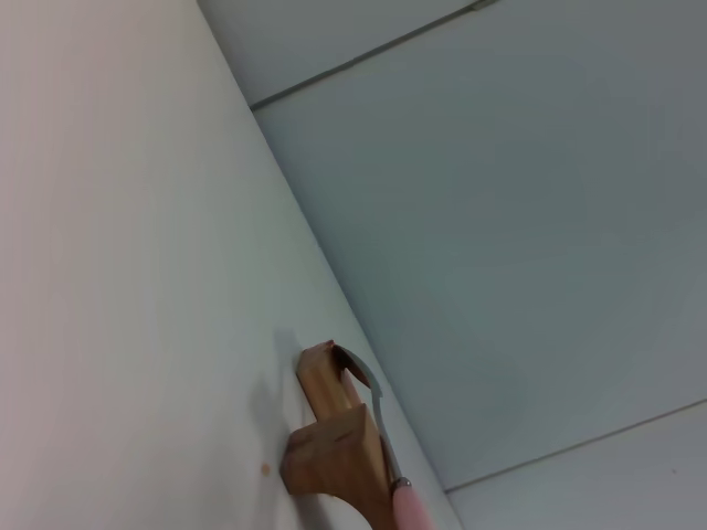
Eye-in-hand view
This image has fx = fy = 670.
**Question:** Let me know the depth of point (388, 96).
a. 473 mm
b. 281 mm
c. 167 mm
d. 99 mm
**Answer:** a. 473 mm

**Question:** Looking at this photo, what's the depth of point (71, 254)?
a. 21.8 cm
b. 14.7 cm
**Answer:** b. 14.7 cm

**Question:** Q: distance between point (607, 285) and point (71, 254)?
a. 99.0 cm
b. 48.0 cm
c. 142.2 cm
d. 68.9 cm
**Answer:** b. 48.0 cm

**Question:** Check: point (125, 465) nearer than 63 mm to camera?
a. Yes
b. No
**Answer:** b. No

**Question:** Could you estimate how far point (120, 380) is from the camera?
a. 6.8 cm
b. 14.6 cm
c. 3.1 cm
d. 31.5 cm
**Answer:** b. 14.6 cm

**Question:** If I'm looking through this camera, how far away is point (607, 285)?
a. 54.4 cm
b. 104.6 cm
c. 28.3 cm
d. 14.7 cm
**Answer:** a. 54.4 cm

